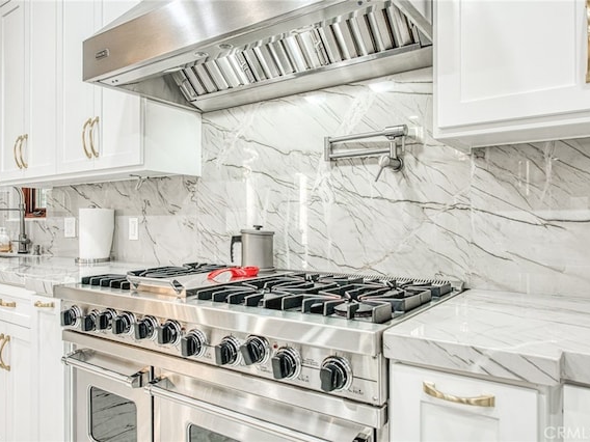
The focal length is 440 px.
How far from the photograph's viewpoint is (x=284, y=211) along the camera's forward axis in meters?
1.94

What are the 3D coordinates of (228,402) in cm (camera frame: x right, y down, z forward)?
(-18, 49, 119)

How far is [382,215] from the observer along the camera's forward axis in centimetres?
169

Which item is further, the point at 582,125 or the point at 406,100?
the point at 406,100

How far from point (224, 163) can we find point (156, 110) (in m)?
0.40

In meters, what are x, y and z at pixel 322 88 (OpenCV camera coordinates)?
(0.12, -0.55, 1.84)

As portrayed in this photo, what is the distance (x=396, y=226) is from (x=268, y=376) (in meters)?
0.80

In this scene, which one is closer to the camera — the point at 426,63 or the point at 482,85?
the point at 482,85

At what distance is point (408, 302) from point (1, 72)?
2.96 meters

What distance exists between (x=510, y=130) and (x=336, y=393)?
32.1 inches

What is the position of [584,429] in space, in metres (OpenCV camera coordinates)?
(0.52, 0.38, 0.79)

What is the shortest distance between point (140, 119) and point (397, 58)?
3.86ft

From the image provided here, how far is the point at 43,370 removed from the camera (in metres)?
1.83

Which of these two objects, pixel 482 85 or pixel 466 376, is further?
pixel 482 85

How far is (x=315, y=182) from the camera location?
185 cm

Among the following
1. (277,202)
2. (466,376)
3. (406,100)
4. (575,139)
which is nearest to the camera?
(466,376)

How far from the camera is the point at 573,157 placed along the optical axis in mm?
1348

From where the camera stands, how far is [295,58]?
5.54 feet

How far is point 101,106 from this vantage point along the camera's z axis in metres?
2.20

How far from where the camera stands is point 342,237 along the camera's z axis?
178 centimetres

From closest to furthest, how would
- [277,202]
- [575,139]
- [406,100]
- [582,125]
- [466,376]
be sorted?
[466,376], [582,125], [575,139], [406,100], [277,202]

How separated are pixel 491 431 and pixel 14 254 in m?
3.14

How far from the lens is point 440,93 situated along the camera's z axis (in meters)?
1.25
